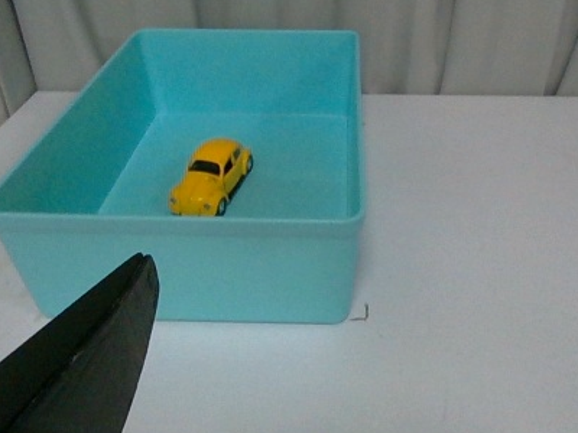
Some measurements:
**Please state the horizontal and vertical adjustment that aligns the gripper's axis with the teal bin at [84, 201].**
To center the teal bin at [84, 201] on the tool axis, the gripper moves 21.0cm left and 21.4cm down.

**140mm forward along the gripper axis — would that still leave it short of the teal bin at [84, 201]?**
yes

